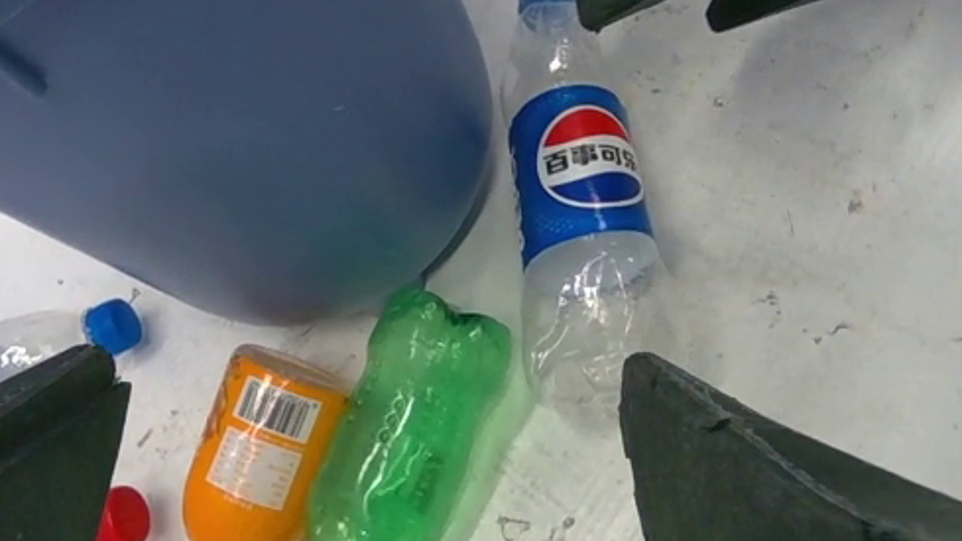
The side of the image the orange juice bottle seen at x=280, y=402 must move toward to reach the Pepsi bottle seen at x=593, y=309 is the right.
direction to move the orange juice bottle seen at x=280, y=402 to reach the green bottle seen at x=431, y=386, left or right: right
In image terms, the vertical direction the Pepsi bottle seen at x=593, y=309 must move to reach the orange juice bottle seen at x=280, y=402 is down.
